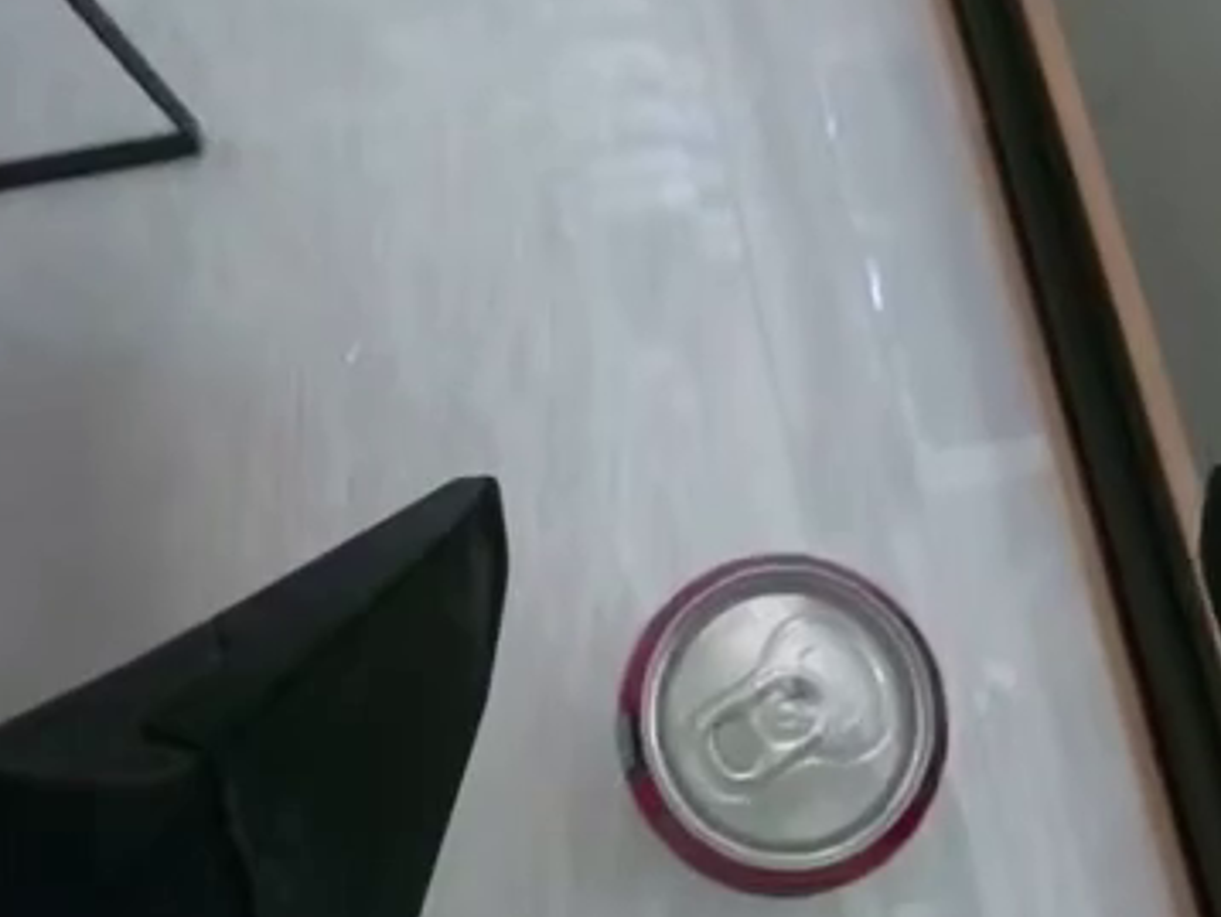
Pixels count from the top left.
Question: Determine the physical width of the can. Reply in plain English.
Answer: It's about 61 mm across.

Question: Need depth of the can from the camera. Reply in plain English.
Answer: Around 207 mm.

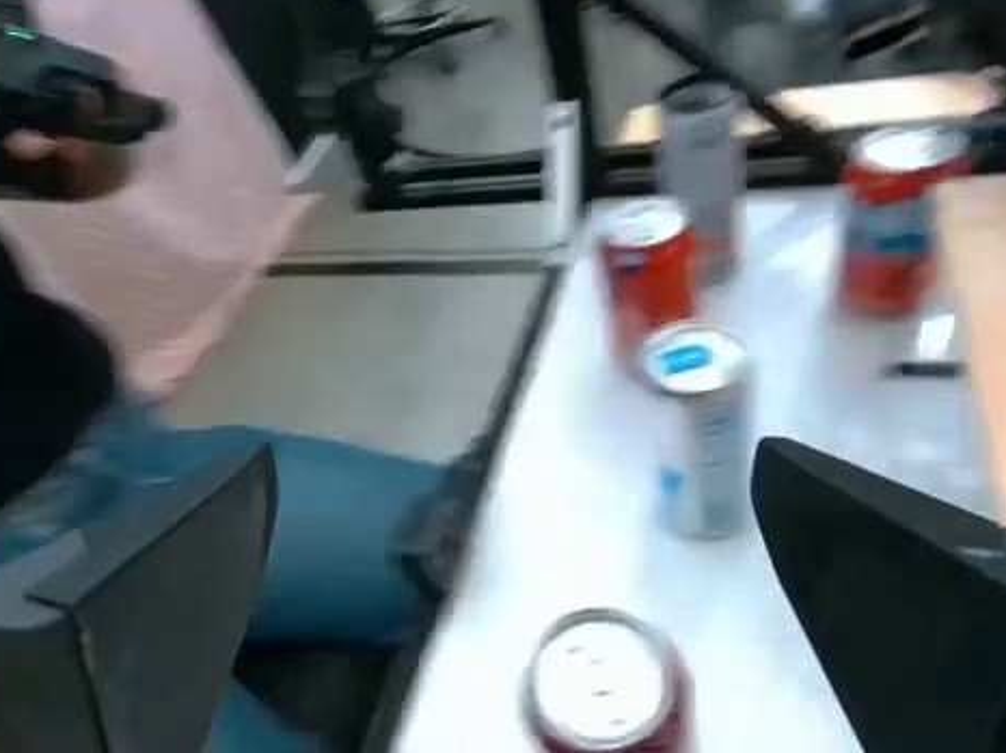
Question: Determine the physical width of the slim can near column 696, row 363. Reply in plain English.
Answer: It's about 45 mm across.

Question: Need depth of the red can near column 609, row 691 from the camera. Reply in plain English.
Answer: Around 267 mm.

